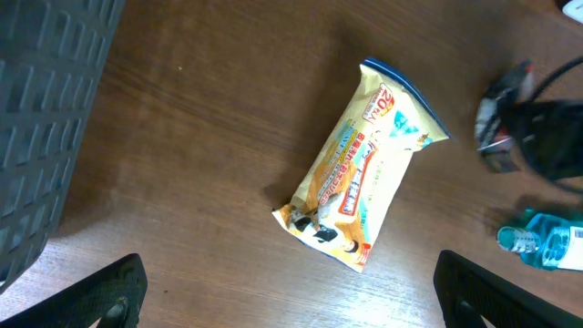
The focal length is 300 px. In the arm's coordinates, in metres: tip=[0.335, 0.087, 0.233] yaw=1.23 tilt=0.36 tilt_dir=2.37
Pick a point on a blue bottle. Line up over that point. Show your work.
Blue bottle: at (547, 242)
Where the gripper would land: (258, 165)
Error right in the image ~ 0.359 m
Error up in the image ~ -0.097 m
Image right, in the arm's axes = (cos(yaw), sin(yaw)) = (cos(1.23), sin(1.23)) = (0.334, 0.942)
Image up, in the arm's axes = (-sin(yaw), cos(yaw)) = (-0.942, 0.334)
Move = error right * image right + error up * image up = 0.359 * (0.334, 0.942) + (-0.097) * (-0.942, 0.334) = (0.211, 0.306) m
New position = tip + move = (0.335, 0.087) + (0.211, 0.306) = (0.546, 0.393) m
Length of the move = sqrt(0.211**2 + 0.306**2) = 0.372 m
Lined up to begin with (within 0.02 m)? 0.372 >= 0.02, so no
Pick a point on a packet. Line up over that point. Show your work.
Packet: at (389, 124)
Where the gripper would land: (258, 165)
Error right in the image ~ 0.134 m
Error up in the image ~ 0.047 m
Image right, in the arm's axes = (cos(yaw), sin(yaw)) = (cos(1.23), sin(1.23)) = (0.334, 0.942)
Image up, in the arm's axes = (-sin(yaw), cos(yaw)) = (-0.942, 0.334)
Move = error right * image right + error up * image up = 0.134 * (0.334, 0.942) + 0.047 * (-0.942, 0.334) = (0.000, 0.142) m
New position = tip + move = (0.335, 0.087) + (0.000, 0.142) = (0.335, 0.229) m
Length of the move = sqrt(0.000**2 + 0.142**2) = 0.142 m
Lined up to begin with (within 0.02 m)? 0.142 >= 0.02, so no
